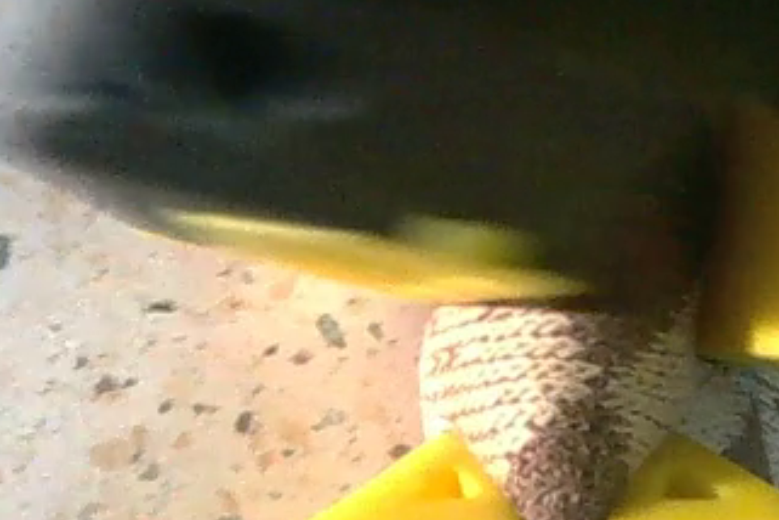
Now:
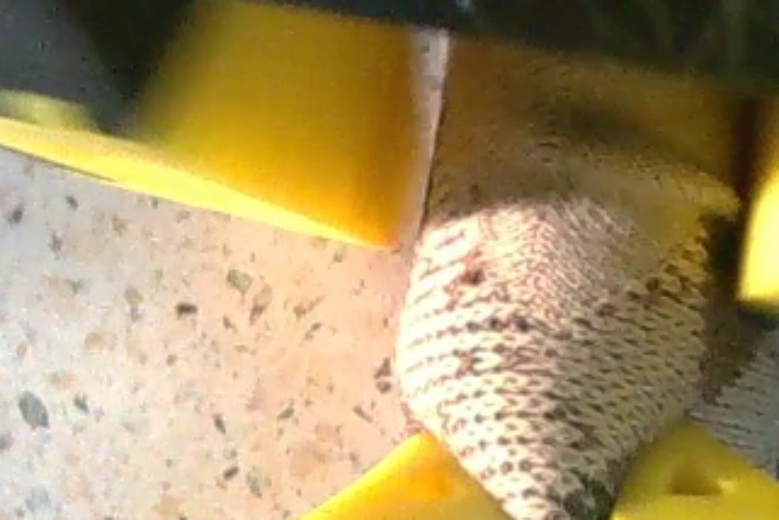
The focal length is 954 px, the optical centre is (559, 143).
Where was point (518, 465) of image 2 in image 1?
moved
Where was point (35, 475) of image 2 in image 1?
[332, 392]
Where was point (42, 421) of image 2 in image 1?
[339, 342]
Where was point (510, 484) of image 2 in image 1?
moved
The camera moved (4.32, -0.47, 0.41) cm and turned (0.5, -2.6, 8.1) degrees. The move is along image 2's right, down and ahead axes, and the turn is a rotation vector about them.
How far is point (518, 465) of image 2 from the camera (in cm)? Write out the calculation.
In image 1: it moved, so can't triangulate
Estimated depth: about 7.7 cm
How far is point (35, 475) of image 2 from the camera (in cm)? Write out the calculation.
In image 1: (332, 392)
Lens distortion: small
With the camera's turn undone = (332, 392) rotated by (-0.5, 2.6, -8.1) degrees = (414, 425)
Parallax in x = 414 - 35 = 379 px
Pixels from centre = 414 - 559 = -145 px
Depth = (focal length * move right - pixels from centre * move ahead) / parallax = (954 * 4.32 - (-145) * 0.41) / 379 = (4121.28 - (-59.45)) / 379 = 4180.73 / 379 = 11.0 cm
